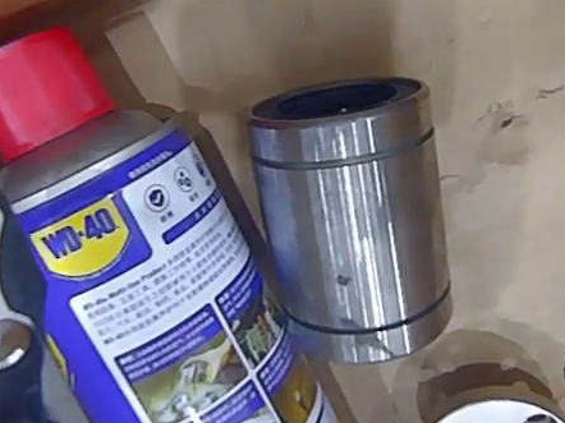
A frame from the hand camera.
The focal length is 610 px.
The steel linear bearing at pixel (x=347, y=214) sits 15.2 cm from the camera.
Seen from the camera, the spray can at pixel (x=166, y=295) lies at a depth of 15.5 cm.
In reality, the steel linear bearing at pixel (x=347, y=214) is 4.8 cm wide.
